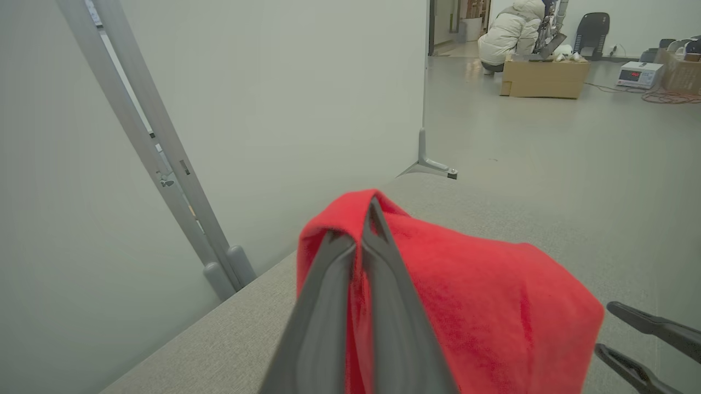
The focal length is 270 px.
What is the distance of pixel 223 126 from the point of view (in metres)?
0.601

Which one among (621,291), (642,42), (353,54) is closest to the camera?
(621,291)

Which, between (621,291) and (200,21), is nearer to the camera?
(621,291)

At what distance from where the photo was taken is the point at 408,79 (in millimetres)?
1038

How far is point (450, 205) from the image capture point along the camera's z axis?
0.582 metres

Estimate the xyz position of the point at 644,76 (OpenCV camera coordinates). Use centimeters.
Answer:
(261.5, -99.8, 221.1)

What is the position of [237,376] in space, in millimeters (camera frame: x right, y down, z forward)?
(-139, 232, 321)

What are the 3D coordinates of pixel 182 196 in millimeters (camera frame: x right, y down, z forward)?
(-369, 16, 578)

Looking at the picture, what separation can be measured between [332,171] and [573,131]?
1867 millimetres

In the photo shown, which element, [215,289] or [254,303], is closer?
[254,303]

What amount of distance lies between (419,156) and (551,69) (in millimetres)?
1949

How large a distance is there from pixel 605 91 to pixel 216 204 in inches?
130.32

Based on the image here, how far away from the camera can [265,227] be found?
77.0 centimetres

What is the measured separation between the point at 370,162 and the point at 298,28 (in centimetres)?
51.7

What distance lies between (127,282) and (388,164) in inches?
35.34

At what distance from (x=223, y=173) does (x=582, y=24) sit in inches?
170.74

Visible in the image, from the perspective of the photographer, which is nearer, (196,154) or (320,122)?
(196,154)

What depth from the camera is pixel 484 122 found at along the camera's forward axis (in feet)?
6.764

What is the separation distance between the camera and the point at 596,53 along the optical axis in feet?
10.157

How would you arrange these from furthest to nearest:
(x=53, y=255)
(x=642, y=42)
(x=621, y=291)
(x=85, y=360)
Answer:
(x=642, y=42) → (x=85, y=360) → (x=53, y=255) → (x=621, y=291)

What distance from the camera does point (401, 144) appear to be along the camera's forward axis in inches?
44.74

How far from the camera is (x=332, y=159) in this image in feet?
2.861

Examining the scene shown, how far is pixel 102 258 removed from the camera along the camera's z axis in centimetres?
49.6
